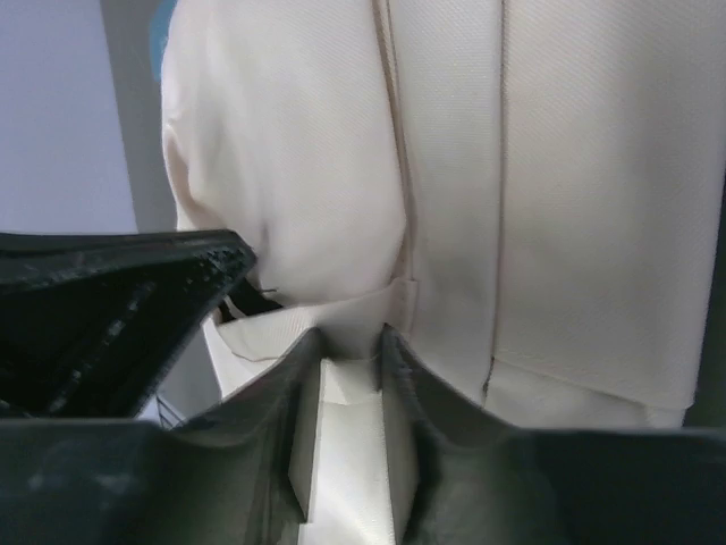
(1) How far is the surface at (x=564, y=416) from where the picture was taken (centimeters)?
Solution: 13.7 centimeters
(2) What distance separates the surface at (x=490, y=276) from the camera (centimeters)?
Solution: 14.3 centimeters
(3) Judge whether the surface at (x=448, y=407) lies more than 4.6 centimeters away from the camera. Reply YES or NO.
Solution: YES
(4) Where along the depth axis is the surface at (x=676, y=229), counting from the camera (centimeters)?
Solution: 11.0 centimeters
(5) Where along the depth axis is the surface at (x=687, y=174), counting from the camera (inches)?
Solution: 4.2 inches
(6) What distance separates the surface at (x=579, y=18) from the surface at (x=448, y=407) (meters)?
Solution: 0.101 meters
